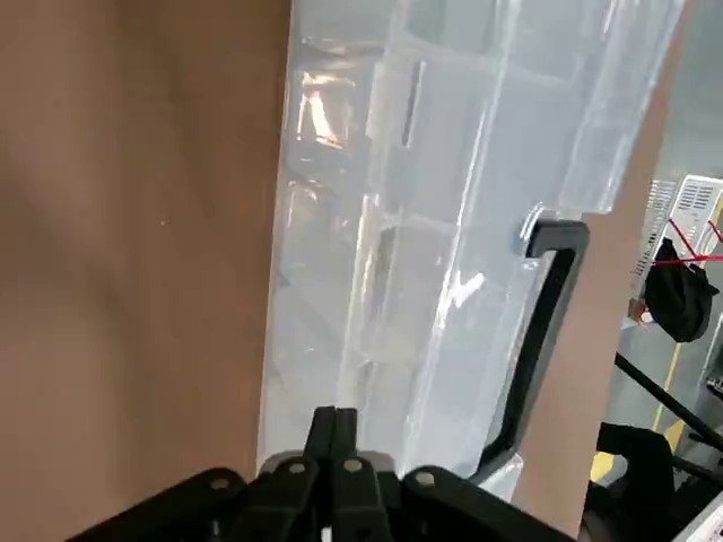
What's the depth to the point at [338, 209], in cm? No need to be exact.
19 cm
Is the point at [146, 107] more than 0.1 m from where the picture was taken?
Yes
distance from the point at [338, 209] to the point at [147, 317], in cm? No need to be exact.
11 cm
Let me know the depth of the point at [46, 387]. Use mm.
205 mm
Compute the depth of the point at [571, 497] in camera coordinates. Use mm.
620 mm
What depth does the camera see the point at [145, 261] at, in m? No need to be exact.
0.21 m
